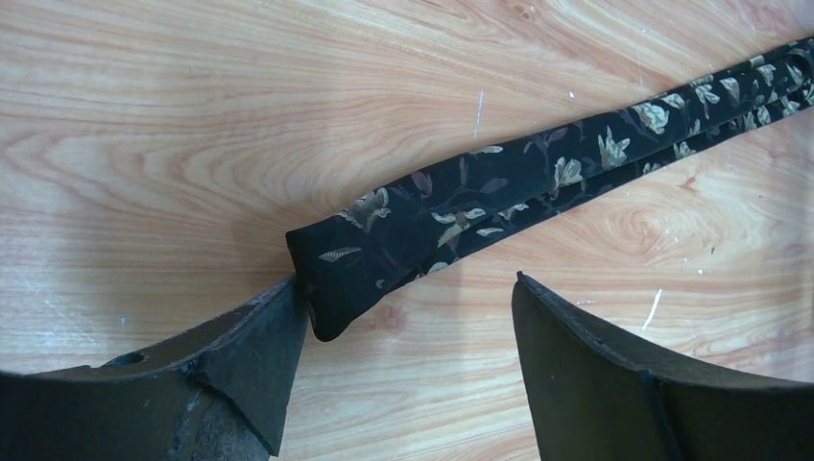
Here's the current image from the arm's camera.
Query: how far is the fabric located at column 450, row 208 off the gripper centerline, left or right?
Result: right 1.6 cm
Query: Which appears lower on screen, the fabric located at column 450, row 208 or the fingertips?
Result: the fingertips
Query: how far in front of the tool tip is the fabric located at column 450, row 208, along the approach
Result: 3.7 cm
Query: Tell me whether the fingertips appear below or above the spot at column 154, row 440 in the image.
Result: above
